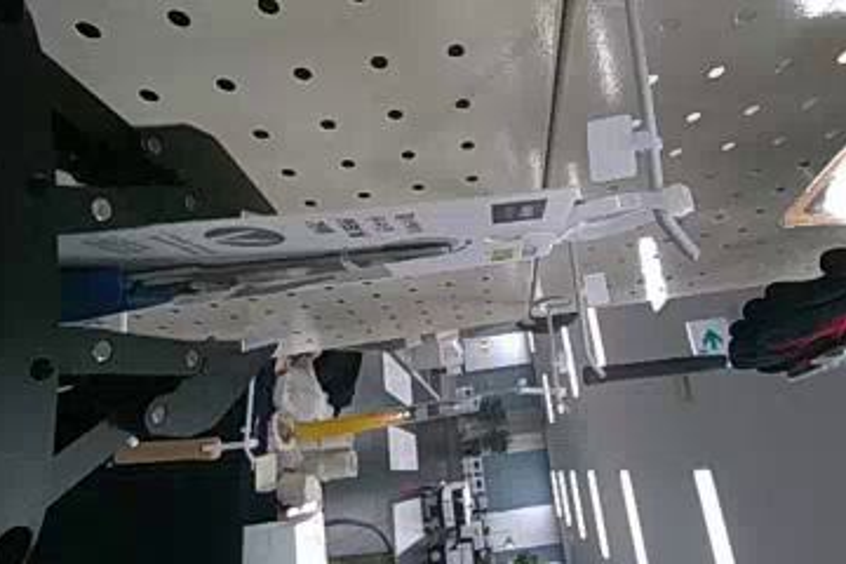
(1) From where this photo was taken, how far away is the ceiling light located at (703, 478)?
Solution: 114.7 inches
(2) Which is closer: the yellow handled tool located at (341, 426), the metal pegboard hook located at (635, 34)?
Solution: The metal pegboard hook
